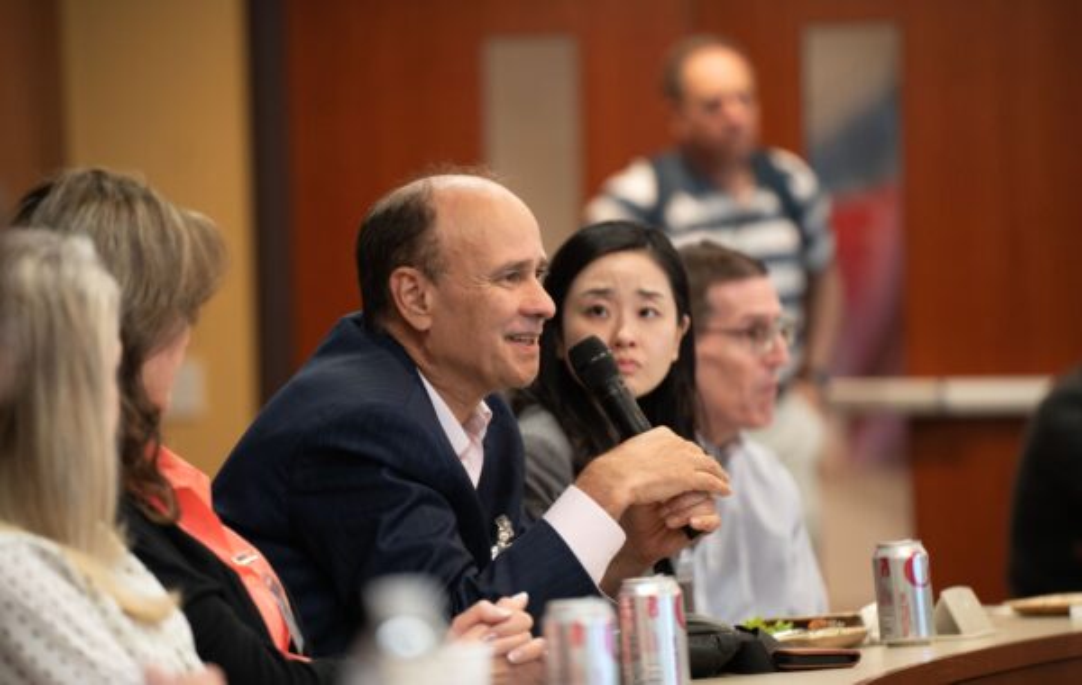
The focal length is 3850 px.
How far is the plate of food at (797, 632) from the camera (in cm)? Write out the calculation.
Opposite edges: (744, 628), (867, 629)
Physical size ≈ 17.3 cm
Size in the image = √((867 − 744)² + (629 − 628)²) = 123 px
Distance = focal length × physical size ÷ size in the image = 3850 × 17.3 ÷ 123 = 541.5 cm
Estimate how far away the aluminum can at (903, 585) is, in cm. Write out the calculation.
Opposite edges: (898, 540), (908, 643)
Physical size ≈ 14.6 cm
Size in the image = √((908 − 898)² + (643 − 540)²) = 103 px
Distance = focal length × physical size ÷ size in the image = 3850 × 14.6 ÷ 103 = 545.7 cm
